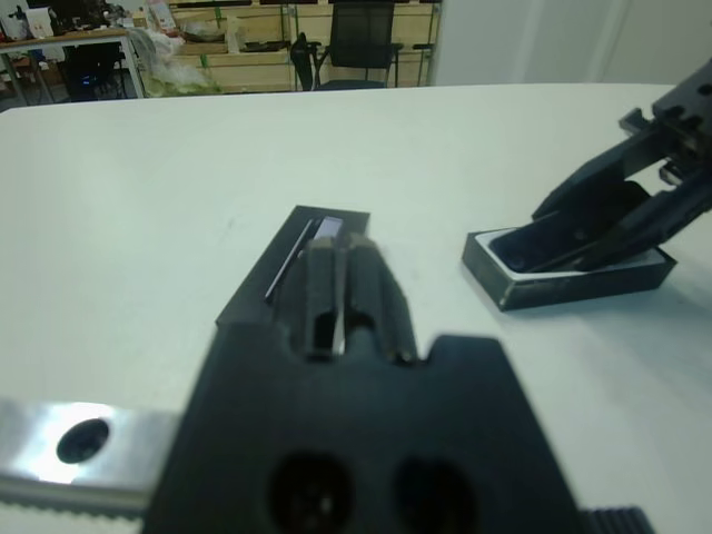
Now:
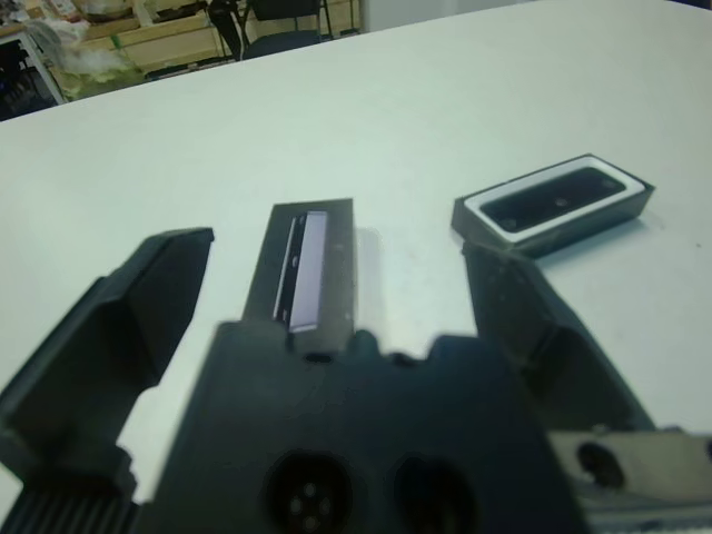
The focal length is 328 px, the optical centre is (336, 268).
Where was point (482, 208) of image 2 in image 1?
[491, 244]
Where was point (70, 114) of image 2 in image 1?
[145, 107]
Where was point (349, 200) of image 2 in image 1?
[367, 214]
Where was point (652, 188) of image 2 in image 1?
[674, 262]
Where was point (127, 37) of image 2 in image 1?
[214, 59]
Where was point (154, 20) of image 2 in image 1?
[241, 49]
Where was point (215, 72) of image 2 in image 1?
[281, 97]
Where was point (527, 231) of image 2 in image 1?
[534, 275]
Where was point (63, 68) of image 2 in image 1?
[152, 74]
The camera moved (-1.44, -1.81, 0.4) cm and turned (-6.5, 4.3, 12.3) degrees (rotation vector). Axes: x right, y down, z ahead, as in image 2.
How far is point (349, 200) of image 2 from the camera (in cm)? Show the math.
Match in image 1: (367, 214)
Lens distortion: small
With the camera's turn undone = (367, 214) rotated by (6.5, -4.3, -12.3) degrees = (326, 172)
Disparity in y = 172 - 200 = -28 px
Pixels from centre = 172 - 268 = -96 px
Depth = (focal length * move down - pixels from centre * move ahead) / disparity = (328 * (-1.81) - (-96) * 0.4) / (-28) = (-593.68 - (-38.4)) / (-28) = -555.28 / (-28) = 19.8 cm
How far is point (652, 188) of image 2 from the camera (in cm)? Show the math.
Match in image 1: (674, 262)
Lens distortion: too large to triangulate
Depth by eye ~ 18.1 cm
